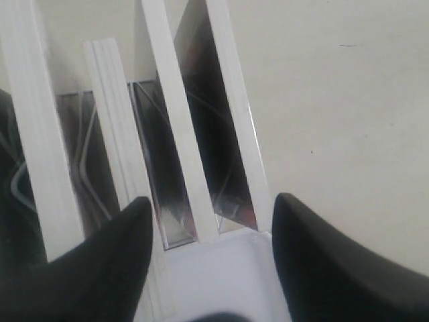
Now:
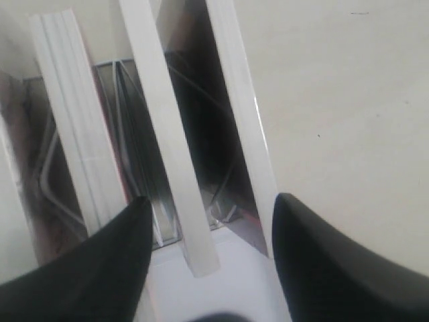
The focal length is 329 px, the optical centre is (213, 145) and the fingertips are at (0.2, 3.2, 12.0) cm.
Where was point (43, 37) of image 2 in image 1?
[93, 58]
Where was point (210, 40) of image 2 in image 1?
[216, 64]
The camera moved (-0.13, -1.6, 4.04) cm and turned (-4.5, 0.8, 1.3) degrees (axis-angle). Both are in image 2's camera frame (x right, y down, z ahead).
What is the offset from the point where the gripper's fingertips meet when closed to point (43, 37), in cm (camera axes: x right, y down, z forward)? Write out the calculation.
In image 1: (93, 58)
Lens distortion: small
Without the rotation = (93, 58) rotated by (4.5, -0.8, -1.3) degrees = (82, 32)
Shift in x = 82 - 43 = 39 px
Pixels from centre = 82 - 213 = -131 px
Depth = (focal length * move right - pixels from centre * move ahead) / shift = (329 * (-0.13) - (-131) * 4.04) / 39 = (-42.77 - (-529.24)) / 39 = 486.47 / 39 = 12.5 cm
Right of the camera ≈ -6.3 cm
Down from the camera ≈ -4.0 cm
Offset = (right, down, depth) - fingertips = (-6.3, -4.0, 12.5) - (0.2, 3.2, 12.0) = (-6.5, -7.2, 0.5) cm
Is that point where the fingertips would close? no
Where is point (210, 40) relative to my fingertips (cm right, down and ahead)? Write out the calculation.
In image 1: (216, 64)
Lens distortion: small
Without the rotation = (216, 64) rotated by (4.5, -0.8, -1.3) degrees = (209, 36)
Shift in y = 36 - 40 = -4 px, too small to triangulate
Depth ≈ 14.4 cm
Right of the camera = (x - centre x) * depth / focal length = (210 - 213) * 14.4 / 329 = -0.1 cm
Down from the camera = (y - centre y) * depth / focal length = (40 - 145) * 14.4 / 329 = -4.6 cm
Offset = (right, down, depth) - fingertips = (-0.1, -4.6, 14.4) - (0.2, 3.2, 12.0) = (-0.3, -7.8, 2.4) cm
Is that point where the fingertips would close? no
